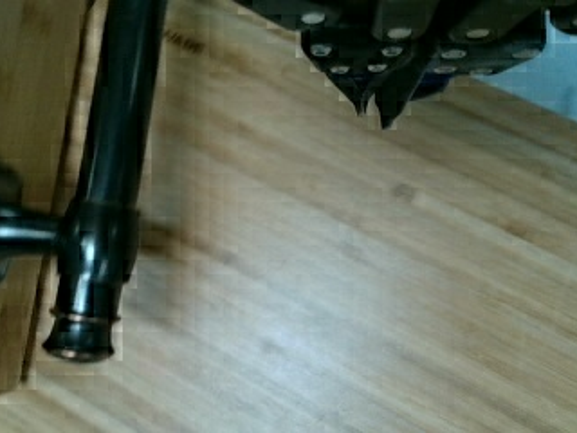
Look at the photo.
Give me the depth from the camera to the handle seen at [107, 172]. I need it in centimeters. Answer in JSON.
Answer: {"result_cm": 19.8}
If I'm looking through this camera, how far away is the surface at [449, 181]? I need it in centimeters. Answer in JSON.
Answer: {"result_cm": 26.1}
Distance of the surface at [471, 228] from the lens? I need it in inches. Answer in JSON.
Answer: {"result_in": 10.1}
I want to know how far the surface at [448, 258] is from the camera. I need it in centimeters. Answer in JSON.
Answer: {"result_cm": 25.7}
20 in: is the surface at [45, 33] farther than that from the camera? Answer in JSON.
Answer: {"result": false}
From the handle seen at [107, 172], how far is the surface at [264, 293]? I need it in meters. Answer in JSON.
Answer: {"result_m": 0.098}
